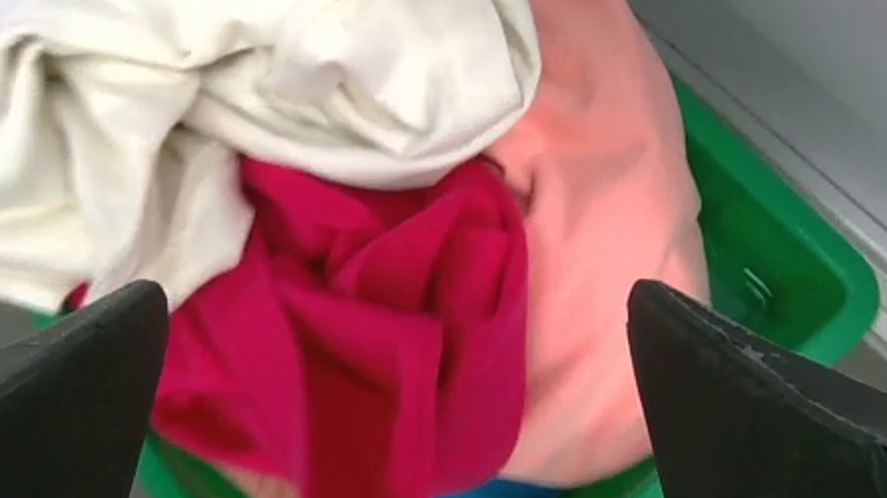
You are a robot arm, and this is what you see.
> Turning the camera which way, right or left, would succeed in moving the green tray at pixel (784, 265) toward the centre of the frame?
Right
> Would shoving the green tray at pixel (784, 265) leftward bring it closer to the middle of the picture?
Yes
